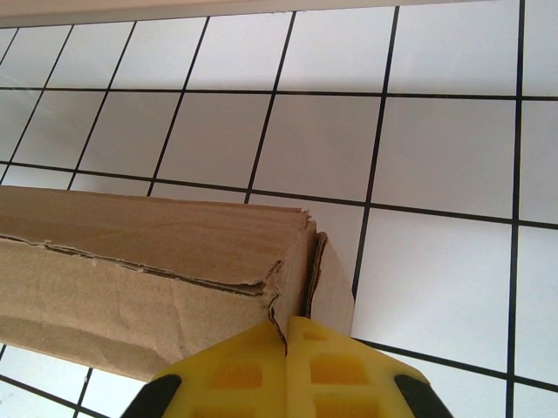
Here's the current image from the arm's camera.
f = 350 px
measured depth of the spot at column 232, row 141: 31.8 cm
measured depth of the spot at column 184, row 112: 34.4 cm
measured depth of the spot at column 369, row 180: 27.1 cm
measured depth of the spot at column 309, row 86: 31.4 cm
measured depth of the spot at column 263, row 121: 31.5 cm
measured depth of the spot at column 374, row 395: 5.7 cm
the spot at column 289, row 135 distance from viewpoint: 30.3 cm
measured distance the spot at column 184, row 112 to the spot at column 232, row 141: 6.7 cm
